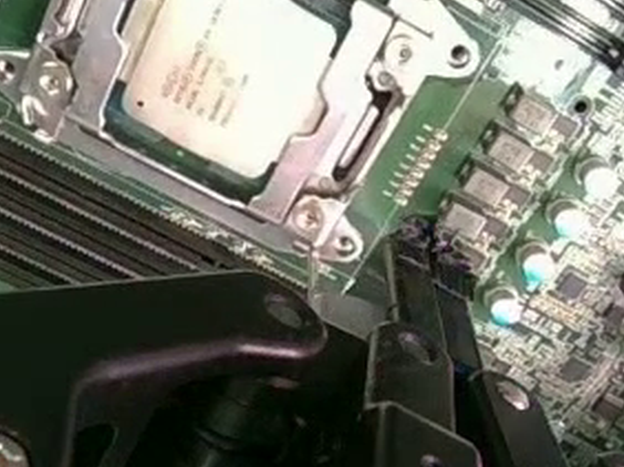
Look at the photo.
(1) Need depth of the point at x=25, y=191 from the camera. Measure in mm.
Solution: 231 millimetres.
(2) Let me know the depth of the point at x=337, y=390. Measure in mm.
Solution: 113 millimetres.
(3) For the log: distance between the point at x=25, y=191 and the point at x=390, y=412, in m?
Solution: 0.161 metres.
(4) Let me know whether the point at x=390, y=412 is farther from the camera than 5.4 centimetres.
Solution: Yes.
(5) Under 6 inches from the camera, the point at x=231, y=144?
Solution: No.
